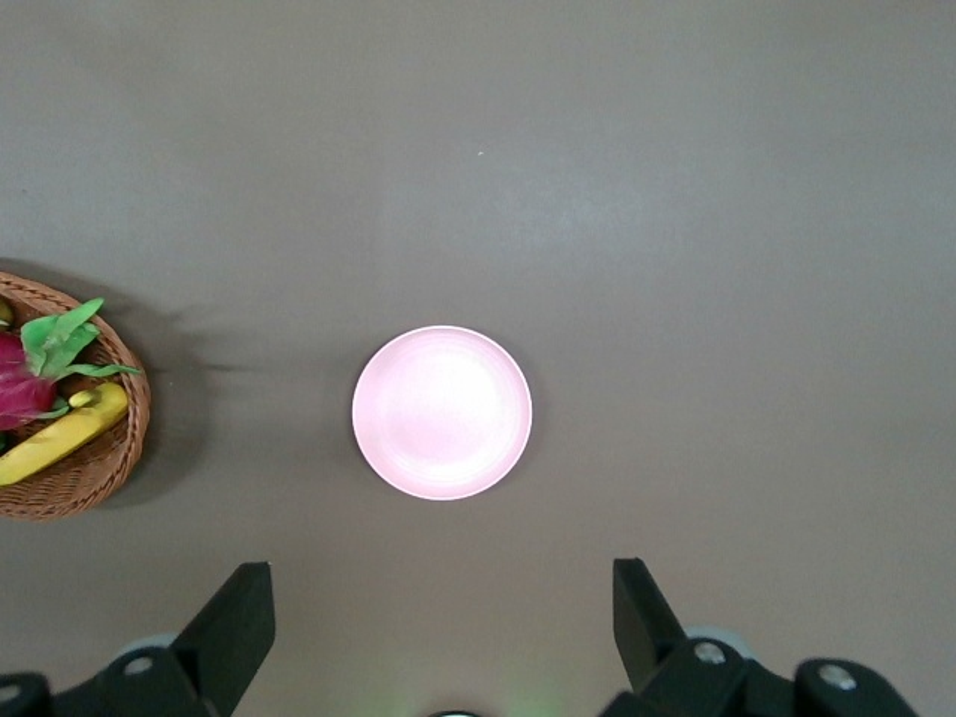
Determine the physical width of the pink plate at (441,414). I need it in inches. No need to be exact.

Approximately 8 inches.

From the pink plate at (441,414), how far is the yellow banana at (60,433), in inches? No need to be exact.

Around 15 inches.

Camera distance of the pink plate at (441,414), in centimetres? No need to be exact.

The depth is 65 centimetres.

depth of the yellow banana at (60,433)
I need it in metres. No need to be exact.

0.58 metres or so.

